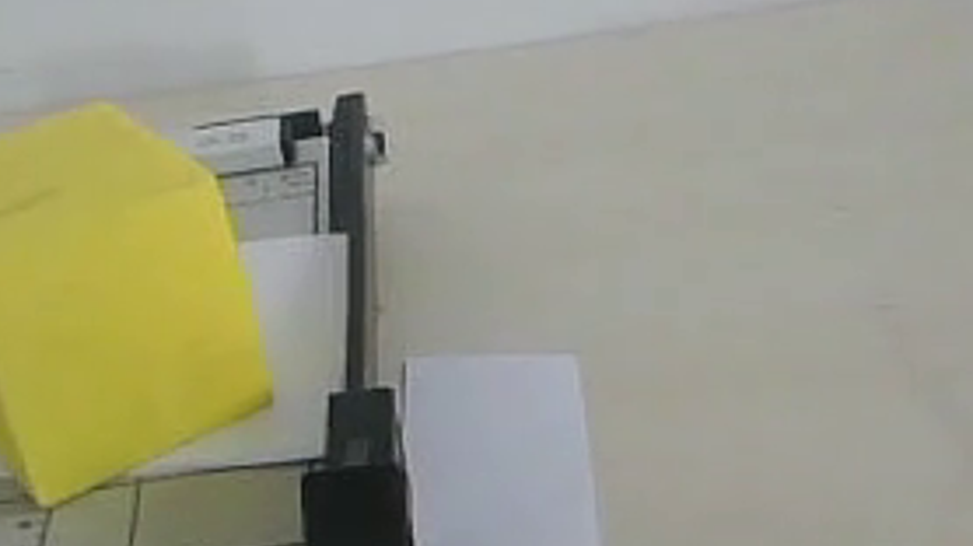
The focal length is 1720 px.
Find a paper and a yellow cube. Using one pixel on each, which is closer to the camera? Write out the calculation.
Paper: at (495, 421), depth: about 46.2 cm
Yellow cube: at (68, 264), depth: about 36.4 cm
Depths: 36.4 < 46.2
Answer: yellow cube
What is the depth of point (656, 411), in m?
0.458
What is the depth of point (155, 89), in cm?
66.0
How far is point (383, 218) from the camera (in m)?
0.563
